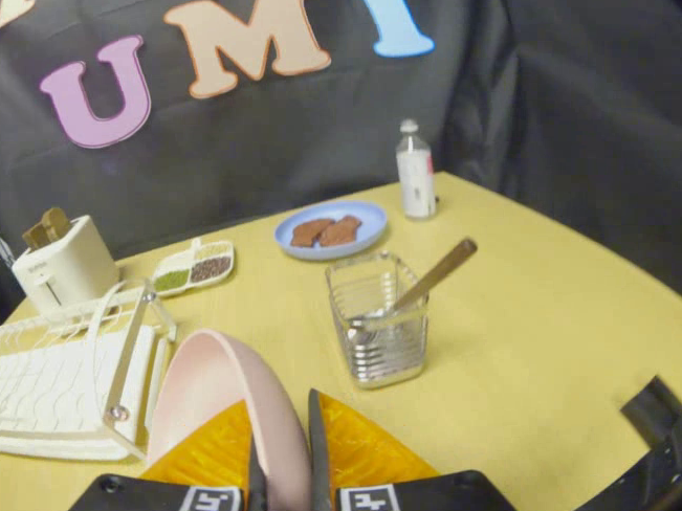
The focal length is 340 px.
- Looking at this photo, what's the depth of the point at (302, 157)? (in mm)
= 832
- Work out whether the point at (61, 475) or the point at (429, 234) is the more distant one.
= point at (429, 234)
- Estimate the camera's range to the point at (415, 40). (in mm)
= 725
